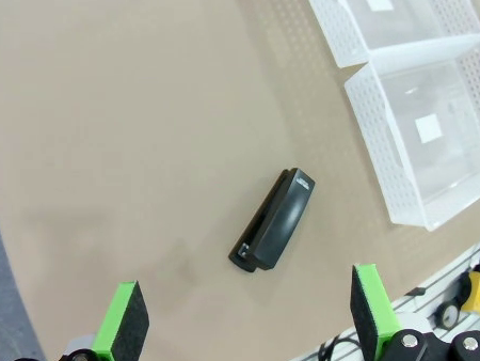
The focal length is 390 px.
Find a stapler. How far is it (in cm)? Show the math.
Pixel: (274, 220)
Opposite edges: (245, 270), (306, 175)
Size in pixels = √((306 - 245)² + (270 - 175)²) = 113 px
Actual size ≈ 12.0 cm
Depth = focal length × actual size / size in pixels = 390 × 12.0 / 113 = 41.4 cm
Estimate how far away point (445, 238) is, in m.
0.488
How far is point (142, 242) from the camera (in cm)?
38.7
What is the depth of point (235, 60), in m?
0.441
